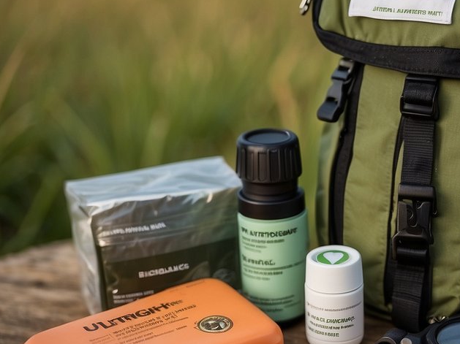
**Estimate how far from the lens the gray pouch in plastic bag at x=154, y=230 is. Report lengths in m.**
That's 1.034 metres.

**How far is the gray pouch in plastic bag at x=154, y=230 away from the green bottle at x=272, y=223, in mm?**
My estimate is 107 millimetres.

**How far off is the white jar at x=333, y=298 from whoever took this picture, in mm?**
The camera is 991 millimetres from the white jar at x=333, y=298.

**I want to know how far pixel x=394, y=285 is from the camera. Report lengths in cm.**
That's 102.6 centimetres.

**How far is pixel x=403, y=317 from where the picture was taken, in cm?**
I'd estimate 102.4 centimetres.

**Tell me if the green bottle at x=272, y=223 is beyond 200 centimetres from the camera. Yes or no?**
no

